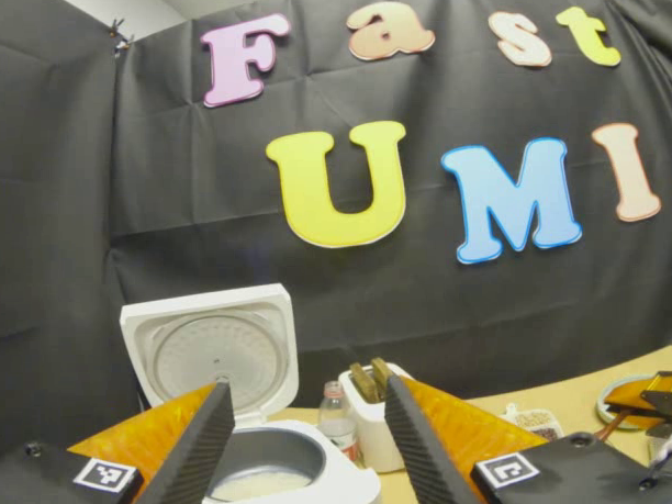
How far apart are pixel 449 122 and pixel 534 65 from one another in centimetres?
38.0

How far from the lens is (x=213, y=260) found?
909 mm

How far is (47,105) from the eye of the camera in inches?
25.62

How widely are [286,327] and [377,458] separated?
1.143ft

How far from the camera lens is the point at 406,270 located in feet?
2.806

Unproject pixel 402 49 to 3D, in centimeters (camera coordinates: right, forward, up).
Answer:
(20.4, 82.9, 64.1)

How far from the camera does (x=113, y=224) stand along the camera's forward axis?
0.925 metres

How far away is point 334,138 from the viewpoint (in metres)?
0.863

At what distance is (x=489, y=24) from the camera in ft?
2.506

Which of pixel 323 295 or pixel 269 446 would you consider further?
pixel 323 295

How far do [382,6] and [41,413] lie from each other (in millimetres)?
1597

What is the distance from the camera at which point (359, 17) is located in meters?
0.821

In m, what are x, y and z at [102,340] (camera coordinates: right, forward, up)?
(-0.644, 0.800, -0.301)

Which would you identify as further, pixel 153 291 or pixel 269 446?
pixel 153 291

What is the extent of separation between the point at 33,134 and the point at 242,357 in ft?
2.759

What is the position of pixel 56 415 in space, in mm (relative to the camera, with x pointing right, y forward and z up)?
(-677, 576, -493)

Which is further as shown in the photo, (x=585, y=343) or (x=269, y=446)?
(x=585, y=343)

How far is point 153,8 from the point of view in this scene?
1.460 m

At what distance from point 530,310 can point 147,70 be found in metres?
1.450

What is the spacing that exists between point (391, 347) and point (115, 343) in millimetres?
777

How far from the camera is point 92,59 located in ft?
2.613
